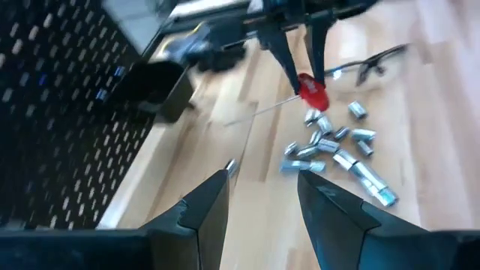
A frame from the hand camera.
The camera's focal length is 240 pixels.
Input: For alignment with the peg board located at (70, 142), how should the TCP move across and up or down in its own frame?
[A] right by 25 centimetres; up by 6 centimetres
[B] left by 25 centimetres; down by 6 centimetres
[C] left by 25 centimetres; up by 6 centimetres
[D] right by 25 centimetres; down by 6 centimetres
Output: [B] left by 25 centimetres; down by 6 centimetres
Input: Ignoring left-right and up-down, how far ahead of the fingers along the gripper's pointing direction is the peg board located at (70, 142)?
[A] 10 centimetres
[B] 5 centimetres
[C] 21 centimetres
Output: [C] 21 centimetres
